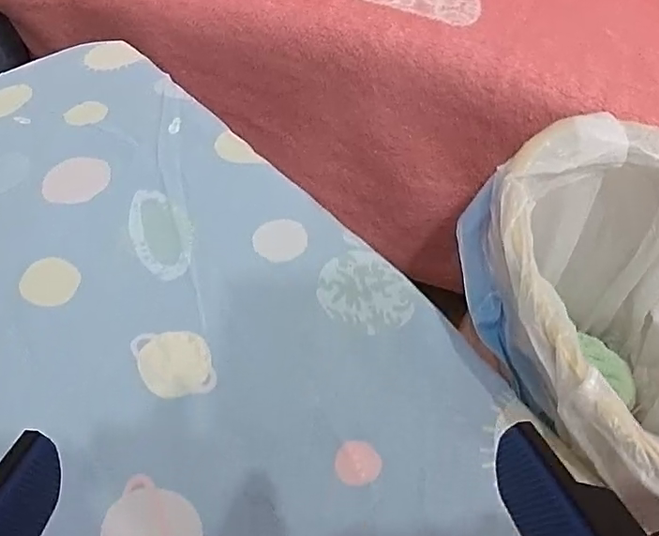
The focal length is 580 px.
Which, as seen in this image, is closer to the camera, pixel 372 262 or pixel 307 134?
pixel 372 262

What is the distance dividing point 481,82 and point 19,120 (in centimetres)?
34.1

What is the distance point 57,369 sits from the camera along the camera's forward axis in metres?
0.246

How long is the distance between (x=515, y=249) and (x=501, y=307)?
0.027 meters

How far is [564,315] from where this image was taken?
22.3 centimetres

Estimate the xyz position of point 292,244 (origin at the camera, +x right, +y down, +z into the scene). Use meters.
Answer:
(-0.020, -0.012, 0.303)

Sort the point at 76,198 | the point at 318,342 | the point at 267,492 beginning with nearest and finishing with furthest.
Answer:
the point at 267,492 < the point at 318,342 < the point at 76,198

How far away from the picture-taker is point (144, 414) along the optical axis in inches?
9.23

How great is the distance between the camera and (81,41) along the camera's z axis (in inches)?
21.58

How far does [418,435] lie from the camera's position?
0.234m

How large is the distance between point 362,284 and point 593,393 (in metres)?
0.127

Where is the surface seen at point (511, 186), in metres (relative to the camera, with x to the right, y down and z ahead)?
(0.086, -0.038, 0.260)

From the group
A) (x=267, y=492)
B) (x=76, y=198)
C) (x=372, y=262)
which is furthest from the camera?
(x=76, y=198)

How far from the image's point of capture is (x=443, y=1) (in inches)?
16.67

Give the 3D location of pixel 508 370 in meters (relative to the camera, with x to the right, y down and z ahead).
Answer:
(0.083, 0.047, 0.256)

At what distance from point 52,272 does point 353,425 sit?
0.583 feet

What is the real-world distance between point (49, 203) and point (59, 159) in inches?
1.82

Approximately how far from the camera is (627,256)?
38.5 centimetres

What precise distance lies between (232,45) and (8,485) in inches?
17.05

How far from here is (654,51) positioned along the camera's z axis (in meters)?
0.405

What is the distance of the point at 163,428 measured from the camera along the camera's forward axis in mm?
231

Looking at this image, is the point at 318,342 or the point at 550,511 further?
the point at 318,342

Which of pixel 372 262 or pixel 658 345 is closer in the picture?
pixel 372 262
